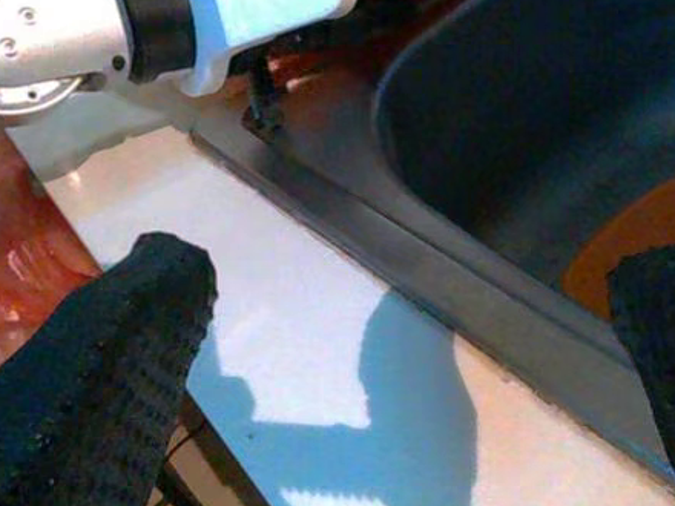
[INFO] depth of the point at x=350, y=250: 21.8 cm
[INFO] the point at x=441, y=16 z-depth: 33.1 cm
[INFO] nearest to cam (the point at x=83, y=387|the point at x=631, y=296): the point at x=83, y=387
[INFO] estimated 3D distance, the point at x=631, y=296 to the point at x=460, y=45: 27.4 cm
[INFO] the point at x=100, y=473 depth from viewpoint: 7.1 cm
[INFO] the point at x=281, y=278 distance from lens: 22.1 cm
[INFO] the point at x=83, y=387 / the point at x=281, y=278 distance: 15.4 cm
[INFO] the point at x=460, y=45 depth value: 33.6 cm
